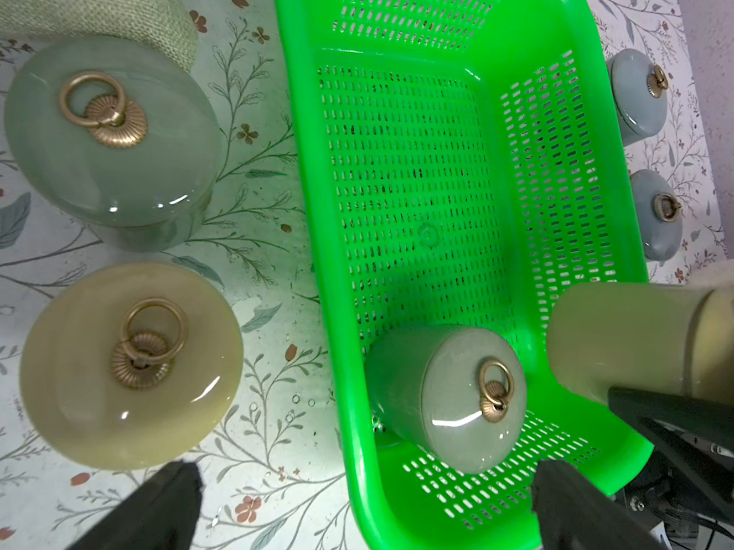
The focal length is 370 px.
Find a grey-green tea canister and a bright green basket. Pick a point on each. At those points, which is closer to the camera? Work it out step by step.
Grey-green tea canister: pixel (127, 166), depth ≈ 15.1 cm
Bright green basket: pixel (470, 207), depth ≈ 33.9 cm
Comparison: 15.1 < 33.9
Closer: grey-green tea canister
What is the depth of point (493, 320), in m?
0.336
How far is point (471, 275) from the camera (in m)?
0.331
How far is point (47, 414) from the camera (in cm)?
13.3
